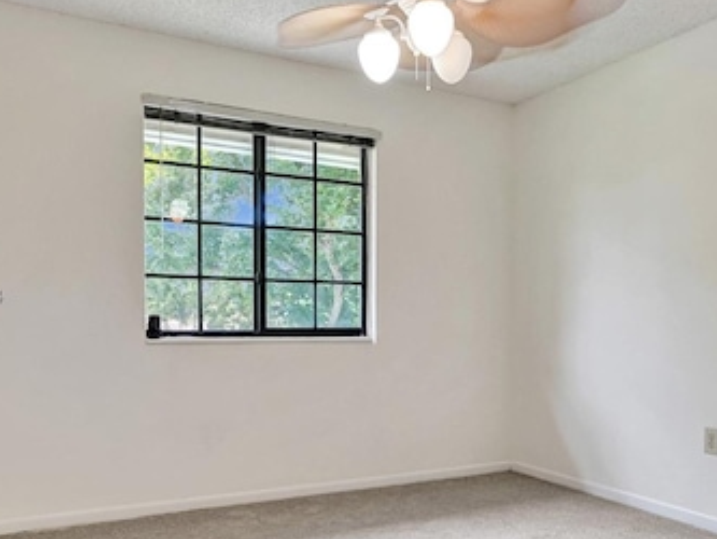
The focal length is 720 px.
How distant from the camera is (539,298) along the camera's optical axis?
4376mm

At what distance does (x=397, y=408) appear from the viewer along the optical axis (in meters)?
4.24

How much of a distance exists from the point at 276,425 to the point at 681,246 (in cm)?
228

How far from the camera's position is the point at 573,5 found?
2.77 metres

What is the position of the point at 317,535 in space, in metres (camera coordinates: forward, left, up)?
(3.22, 0.18, -1.20)

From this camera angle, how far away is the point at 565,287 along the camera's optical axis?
417 cm

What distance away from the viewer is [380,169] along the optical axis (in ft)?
14.0

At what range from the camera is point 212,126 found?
3.90 m

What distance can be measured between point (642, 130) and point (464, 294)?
4.76 ft

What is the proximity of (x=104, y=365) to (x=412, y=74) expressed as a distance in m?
2.28

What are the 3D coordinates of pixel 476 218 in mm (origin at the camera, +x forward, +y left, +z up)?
(4547, -762, 319)

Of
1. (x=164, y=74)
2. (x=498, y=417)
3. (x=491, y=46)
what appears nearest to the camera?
(x=491, y=46)

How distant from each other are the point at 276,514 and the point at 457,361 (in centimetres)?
150

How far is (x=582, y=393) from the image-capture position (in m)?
4.00

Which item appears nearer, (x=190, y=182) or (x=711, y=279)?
(x=711, y=279)

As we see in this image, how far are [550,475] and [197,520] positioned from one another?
6.76 ft

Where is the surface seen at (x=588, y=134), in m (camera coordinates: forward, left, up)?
(4.03, -1.31, 0.76)

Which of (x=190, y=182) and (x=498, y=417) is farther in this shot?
(x=498, y=417)

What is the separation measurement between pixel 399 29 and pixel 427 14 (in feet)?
2.25

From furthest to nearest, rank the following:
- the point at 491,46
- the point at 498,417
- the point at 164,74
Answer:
1. the point at 498,417
2. the point at 164,74
3. the point at 491,46

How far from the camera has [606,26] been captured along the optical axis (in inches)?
133

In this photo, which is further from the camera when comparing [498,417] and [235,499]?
[498,417]

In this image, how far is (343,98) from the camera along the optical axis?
417 cm
